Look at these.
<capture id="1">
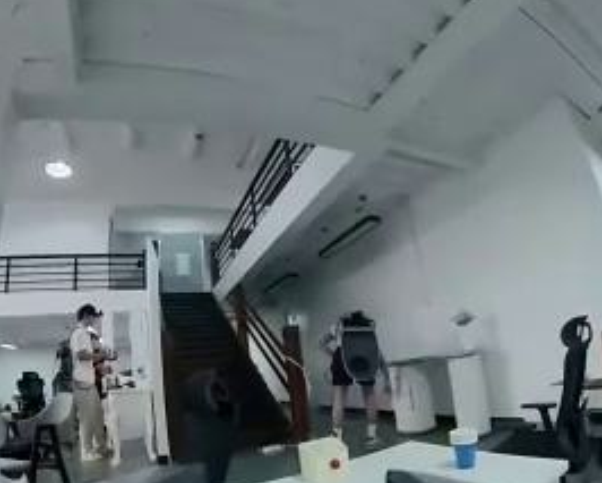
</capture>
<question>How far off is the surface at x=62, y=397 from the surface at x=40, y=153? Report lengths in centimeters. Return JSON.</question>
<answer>{"answer_cm": 469}</answer>
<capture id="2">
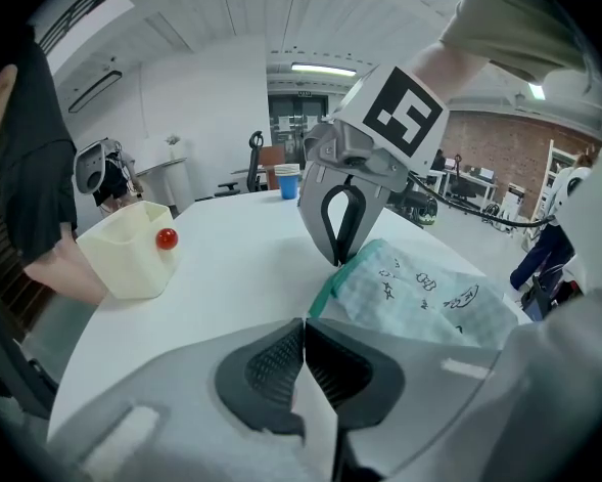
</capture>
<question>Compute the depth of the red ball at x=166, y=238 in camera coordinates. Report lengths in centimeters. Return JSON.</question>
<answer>{"answer_cm": 16}</answer>
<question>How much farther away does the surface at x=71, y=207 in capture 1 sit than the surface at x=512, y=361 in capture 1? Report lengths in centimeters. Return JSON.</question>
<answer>{"answer_cm": 322}</answer>
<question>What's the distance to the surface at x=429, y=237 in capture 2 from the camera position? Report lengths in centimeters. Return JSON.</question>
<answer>{"answer_cm": 24}</answer>
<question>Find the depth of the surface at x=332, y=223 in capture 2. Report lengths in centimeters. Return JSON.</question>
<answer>{"answer_cm": 30}</answer>
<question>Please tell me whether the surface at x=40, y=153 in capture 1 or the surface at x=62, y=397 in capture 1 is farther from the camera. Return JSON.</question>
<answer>{"answer": "surface at x=40, y=153 in capture 1"}</answer>
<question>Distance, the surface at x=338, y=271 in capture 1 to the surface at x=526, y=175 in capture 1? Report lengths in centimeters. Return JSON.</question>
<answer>{"answer_cm": 288}</answer>
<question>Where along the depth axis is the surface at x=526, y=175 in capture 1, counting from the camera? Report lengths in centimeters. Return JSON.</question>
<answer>{"answer_cm": 262}</answer>
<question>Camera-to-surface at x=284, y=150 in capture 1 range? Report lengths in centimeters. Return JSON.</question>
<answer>{"answer_cm": 426}</answer>
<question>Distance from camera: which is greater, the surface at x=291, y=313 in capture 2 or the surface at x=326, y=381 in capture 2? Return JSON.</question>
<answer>{"answer": "surface at x=291, y=313 in capture 2"}</answer>
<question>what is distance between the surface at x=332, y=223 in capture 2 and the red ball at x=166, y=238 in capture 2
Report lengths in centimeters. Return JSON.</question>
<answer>{"answer_cm": 28}</answer>
